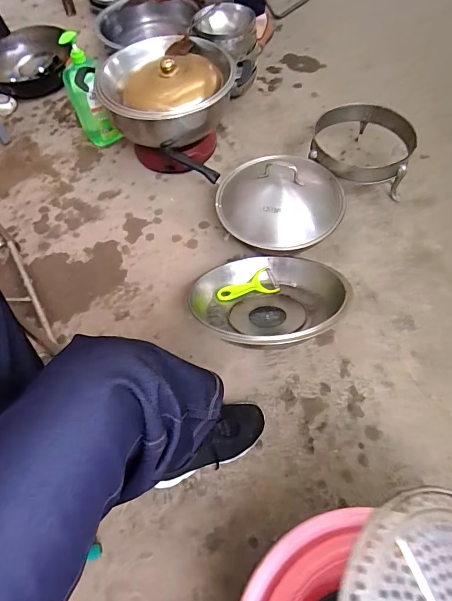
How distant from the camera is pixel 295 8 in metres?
1.66

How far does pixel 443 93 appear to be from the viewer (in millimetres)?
1277

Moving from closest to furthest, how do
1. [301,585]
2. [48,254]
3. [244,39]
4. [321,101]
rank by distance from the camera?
[301,585]
[48,254]
[244,39]
[321,101]

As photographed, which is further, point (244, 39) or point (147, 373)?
point (244, 39)

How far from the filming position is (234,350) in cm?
83.3

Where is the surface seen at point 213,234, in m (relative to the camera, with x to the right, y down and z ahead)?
(-0.032, -0.174, 1.005)

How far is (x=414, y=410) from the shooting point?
2.479ft

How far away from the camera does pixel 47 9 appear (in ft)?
5.70

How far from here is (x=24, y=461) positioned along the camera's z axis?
0.27m

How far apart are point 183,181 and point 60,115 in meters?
0.61

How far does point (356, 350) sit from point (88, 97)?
0.99 m

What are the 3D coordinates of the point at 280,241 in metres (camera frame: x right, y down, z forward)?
(0.123, -0.133, 0.869)

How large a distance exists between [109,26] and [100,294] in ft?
4.04

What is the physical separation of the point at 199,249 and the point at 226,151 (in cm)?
39.3

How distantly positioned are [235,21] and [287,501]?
4.280ft

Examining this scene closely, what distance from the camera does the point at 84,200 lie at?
3.631 ft

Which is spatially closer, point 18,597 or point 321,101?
point 18,597

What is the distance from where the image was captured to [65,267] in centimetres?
99.1

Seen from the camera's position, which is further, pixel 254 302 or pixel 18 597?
pixel 254 302

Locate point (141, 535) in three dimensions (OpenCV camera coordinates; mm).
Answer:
(-149, 412, 664)

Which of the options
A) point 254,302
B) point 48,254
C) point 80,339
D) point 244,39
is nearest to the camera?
point 80,339

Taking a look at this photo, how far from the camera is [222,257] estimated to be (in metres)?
0.97

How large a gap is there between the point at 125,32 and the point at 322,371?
1541mm
